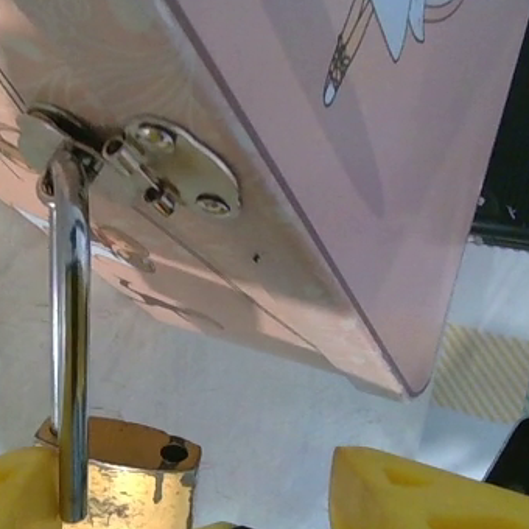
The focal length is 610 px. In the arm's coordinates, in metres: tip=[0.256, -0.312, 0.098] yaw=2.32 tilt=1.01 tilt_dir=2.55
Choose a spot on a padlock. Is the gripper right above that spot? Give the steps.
Padlock: pixel (126, 473)
Where the gripper would land: (114, 448)
Offset right in the picture ≈ 0.000 m
Offset up in the picture ≈ -0.004 m
Picture right, in the arm's axes = (cos(yaw), sin(yaw)) = (cos(2.32), sin(2.32)) = (-0.681, 0.732)
Picture up, in the arm's axes = (-sin(yaw), cos(yaw)) = (-0.732, -0.681)
Move = offset right × picture right + offset up × picture up = 0.000 × (-0.681, 0.732) + (-0.004) × (-0.732, -0.681) = (0.003, 0.003) m
Target = tip + move = (0.256, -0.312) + (0.003, 0.003) = (0.259, -0.309) m
Distance to move = √(0.003² + 0.003²) = 0.004 m
Lined up (within 0.02 m)? 0.004 < 0.02, so yes
